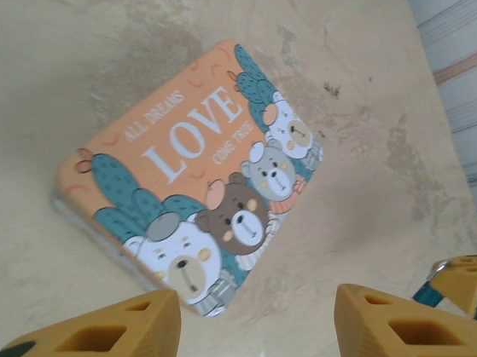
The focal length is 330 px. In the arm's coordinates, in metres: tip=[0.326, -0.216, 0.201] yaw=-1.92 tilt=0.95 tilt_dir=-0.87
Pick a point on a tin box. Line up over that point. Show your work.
Tin box: at (195, 169)
Where the gripper would land: (107, 294)
Error right in the picture ≈ 0.028 m
Error up in the picture ≈ 0.079 m
Picture right, in the arm's axes = (cos(yaw), sin(yaw)) = (cos(-1.92), sin(-1.92)) = (-0.342, -0.940)
Picture up, in the arm's axes = (-sin(yaw), cos(yaw)) = (0.940, -0.342)
Move = error right × picture right + error up × picture up = 0.028 × (-0.342, -0.940) + 0.079 × (0.940, -0.342) = (0.065, -0.053) m
Goal = tip + move = (0.326, -0.216) + (0.065, -0.053) = (0.391, -0.269) m
Distance to move = √(0.065² + (-0.053)²) = 0.084 m
Lined up already (within 0.02 m)? 0.084 ≥ 0.02, so no
